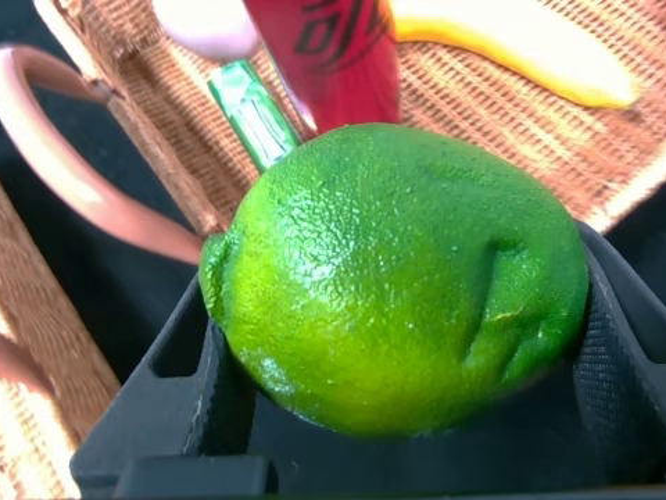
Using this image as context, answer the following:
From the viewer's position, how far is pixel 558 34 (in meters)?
0.231

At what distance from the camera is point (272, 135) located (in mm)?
236

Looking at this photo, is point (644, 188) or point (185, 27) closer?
point (644, 188)

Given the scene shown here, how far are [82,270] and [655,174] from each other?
28.0cm

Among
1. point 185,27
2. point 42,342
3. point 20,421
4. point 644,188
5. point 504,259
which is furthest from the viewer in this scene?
point 185,27

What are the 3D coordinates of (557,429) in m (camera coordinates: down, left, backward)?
(0.086, -0.107, -0.206)

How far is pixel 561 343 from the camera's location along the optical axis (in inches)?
2.95

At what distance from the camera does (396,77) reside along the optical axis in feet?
0.632

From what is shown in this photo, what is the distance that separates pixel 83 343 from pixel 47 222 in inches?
3.31

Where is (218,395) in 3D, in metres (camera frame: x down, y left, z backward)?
(0.025, 0.019, -0.078)

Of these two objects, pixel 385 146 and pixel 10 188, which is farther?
pixel 10 188

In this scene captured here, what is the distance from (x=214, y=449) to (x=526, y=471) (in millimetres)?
182

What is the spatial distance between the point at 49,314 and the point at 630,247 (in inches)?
11.74

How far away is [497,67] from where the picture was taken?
0.262 metres

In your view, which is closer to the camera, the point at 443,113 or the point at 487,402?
the point at 487,402

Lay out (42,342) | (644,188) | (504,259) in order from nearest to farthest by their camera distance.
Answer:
1. (504,259)
2. (644,188)
3. (42,342)

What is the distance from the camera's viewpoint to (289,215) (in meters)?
0.073

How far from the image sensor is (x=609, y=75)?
0.732 ft

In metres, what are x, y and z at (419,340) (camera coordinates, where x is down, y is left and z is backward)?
(0.014, -0.013, -0.066)

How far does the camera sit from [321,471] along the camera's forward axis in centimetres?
21.6

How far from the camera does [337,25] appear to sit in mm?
149

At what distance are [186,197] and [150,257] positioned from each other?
0.281ft
